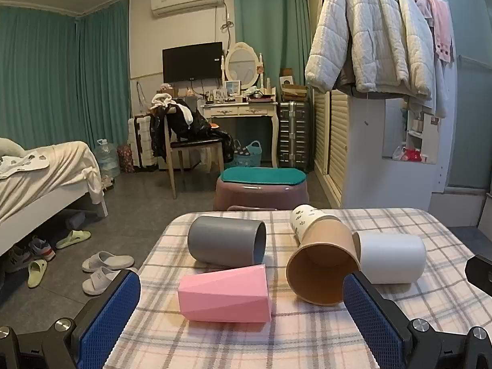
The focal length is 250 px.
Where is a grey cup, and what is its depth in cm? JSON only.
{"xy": [227, 241], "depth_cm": 32.3}
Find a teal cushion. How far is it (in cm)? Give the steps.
Location: (263, 176)
Edge pixels: (221, 174), (305, 177)
Apparent size = √((305 − 221)² + (177 − 174)²) = 84 px
True size ≈ 30.4 cm
Depth = focal length × true size / apparent size = 250 × 30.4 / 84 = 90.5 cm
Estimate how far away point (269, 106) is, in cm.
220.7
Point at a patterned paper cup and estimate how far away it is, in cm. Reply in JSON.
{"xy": [304, 220], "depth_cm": 35.6}
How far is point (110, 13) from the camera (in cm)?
233.2
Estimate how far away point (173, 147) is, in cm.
181.6
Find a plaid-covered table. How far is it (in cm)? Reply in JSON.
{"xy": [270, 361], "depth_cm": 20.5}
